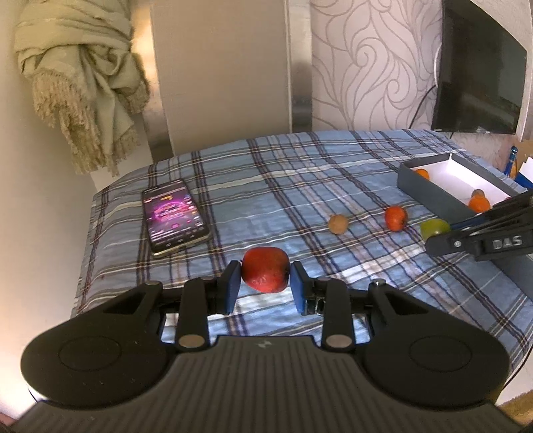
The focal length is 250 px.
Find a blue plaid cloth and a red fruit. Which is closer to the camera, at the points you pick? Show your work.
Blue plaid cloth: pixel (272, 191), depth ~ 37.3 cm
Red fruit: pixel (265, 269), depth ~ 14.5 cm
Comparison: 14.5 < 37.3
Answer: red fruit
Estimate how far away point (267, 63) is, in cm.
49.4
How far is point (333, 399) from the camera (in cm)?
4.0
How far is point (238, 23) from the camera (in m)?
0.42
